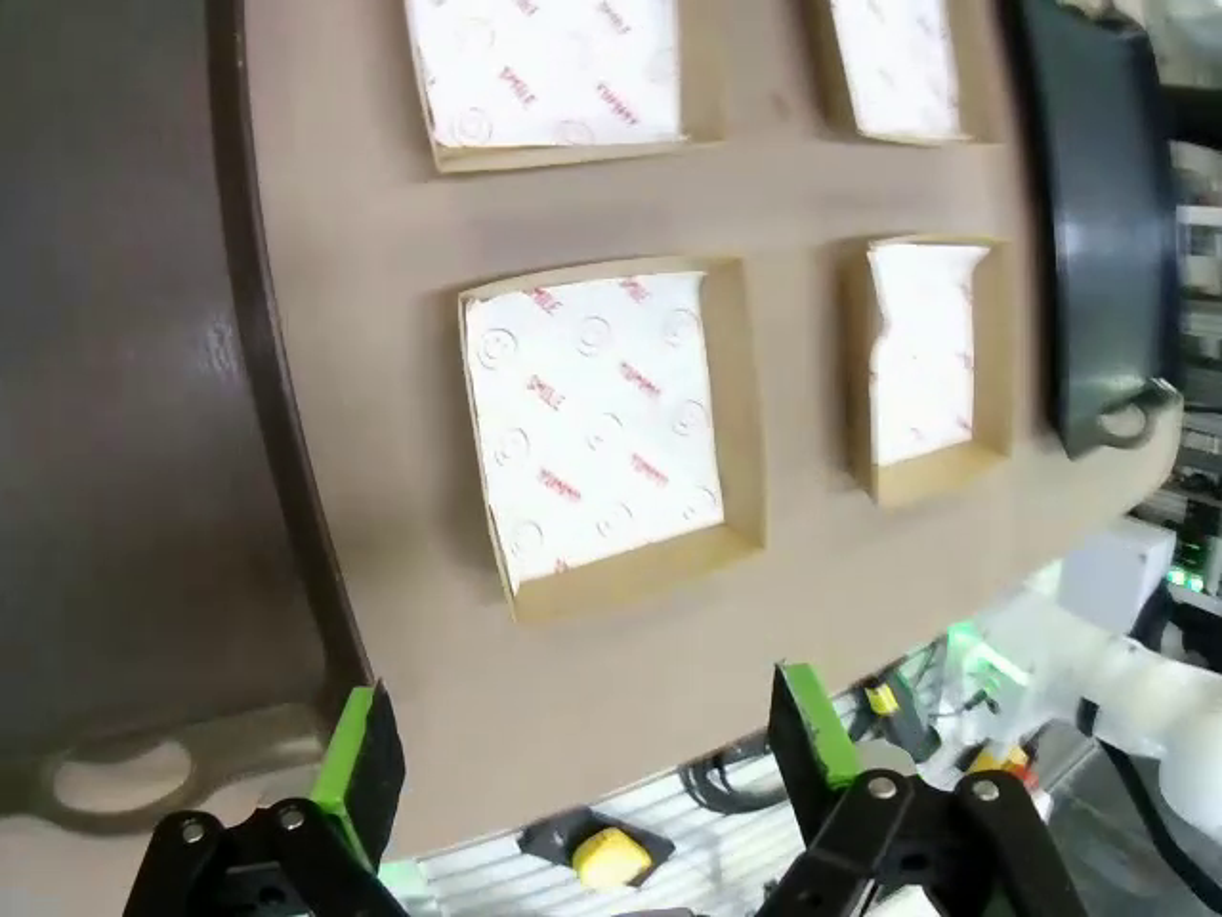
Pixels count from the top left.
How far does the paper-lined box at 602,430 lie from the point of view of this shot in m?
0.320 metres.
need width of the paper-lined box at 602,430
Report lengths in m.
0.135 metres.
